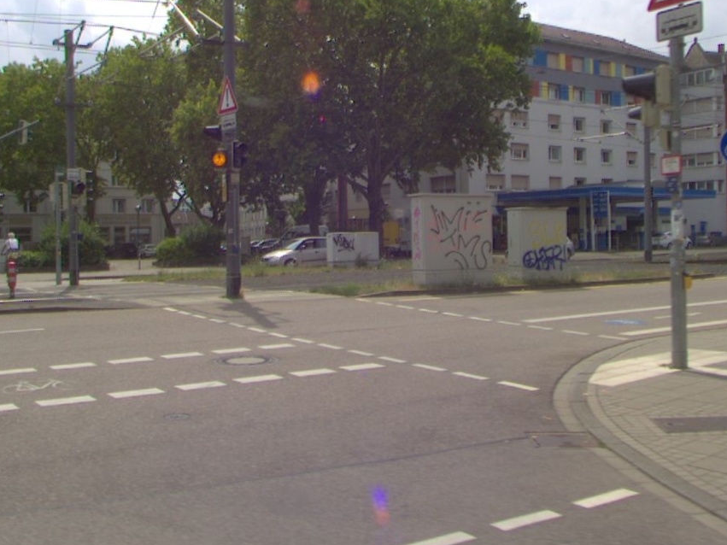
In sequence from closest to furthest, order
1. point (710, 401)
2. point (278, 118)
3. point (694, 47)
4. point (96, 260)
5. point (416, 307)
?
point (710, 401), point (694, 47), point (416, 307), point (96, 260), point (278, 118)

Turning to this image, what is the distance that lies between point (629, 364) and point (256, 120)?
4346cm

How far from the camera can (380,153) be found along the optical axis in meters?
53.5

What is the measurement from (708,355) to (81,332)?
28.5 feet

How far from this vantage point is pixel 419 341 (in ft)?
38.9

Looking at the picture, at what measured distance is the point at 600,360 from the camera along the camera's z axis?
10.2 m

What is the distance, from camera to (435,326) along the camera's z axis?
44.3 ft

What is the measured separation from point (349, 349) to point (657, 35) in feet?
17.0

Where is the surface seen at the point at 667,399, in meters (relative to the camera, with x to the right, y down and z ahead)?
(2.80, 1.12, 7.88)

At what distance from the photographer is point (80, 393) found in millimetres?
8058

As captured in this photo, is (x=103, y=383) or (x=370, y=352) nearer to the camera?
(x=103, y=383)

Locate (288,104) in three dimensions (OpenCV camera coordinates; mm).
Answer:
(-4315, -9240, 47437)

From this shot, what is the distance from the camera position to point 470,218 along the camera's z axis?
19.9 metres

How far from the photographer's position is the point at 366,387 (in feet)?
27.7

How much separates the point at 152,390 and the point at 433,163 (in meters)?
53.8

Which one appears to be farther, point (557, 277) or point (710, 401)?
point (557, 277)

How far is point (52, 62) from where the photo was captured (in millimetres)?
68602

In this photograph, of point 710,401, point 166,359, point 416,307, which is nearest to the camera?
point 710,401

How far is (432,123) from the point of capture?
5017cm

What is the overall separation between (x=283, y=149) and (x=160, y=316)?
109 feet

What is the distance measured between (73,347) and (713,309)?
11747 millimetres

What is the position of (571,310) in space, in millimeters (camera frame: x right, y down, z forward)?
(3934, 684, 16035)

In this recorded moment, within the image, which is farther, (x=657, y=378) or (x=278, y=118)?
(x=278, y=118)
